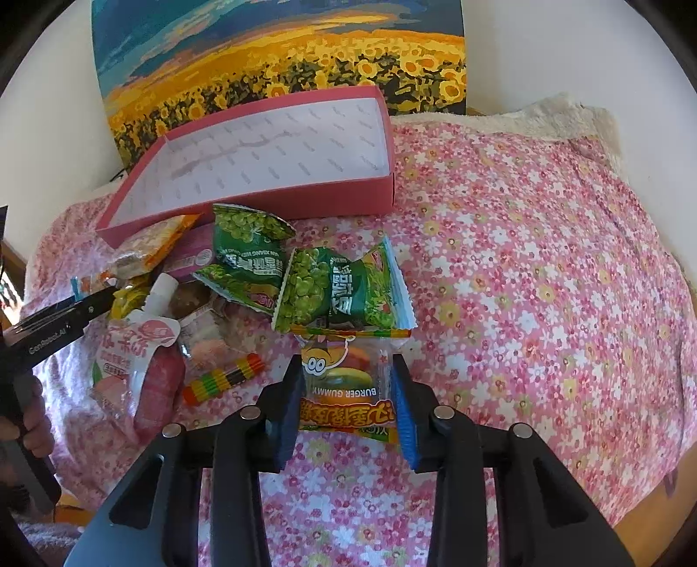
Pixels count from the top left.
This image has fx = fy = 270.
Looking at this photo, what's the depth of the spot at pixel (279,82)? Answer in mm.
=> 226
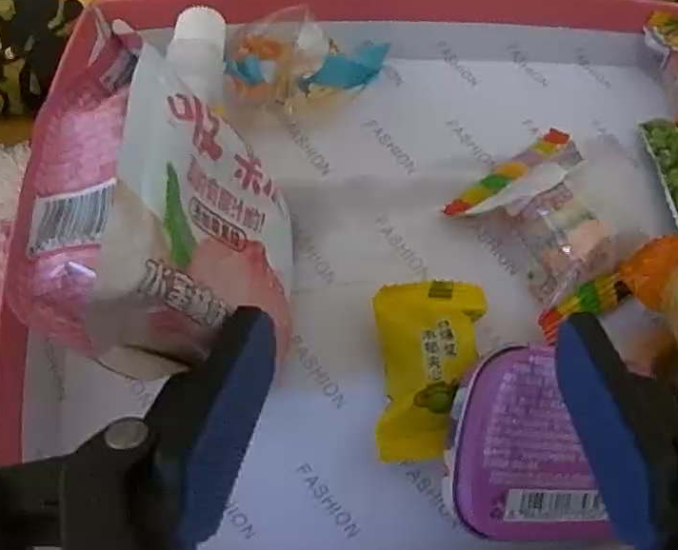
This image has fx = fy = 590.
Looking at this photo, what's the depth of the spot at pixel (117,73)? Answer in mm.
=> 102
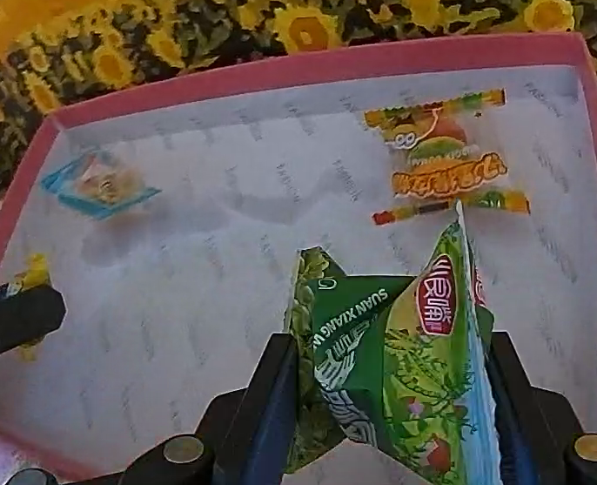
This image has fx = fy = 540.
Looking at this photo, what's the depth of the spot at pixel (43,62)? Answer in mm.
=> 267
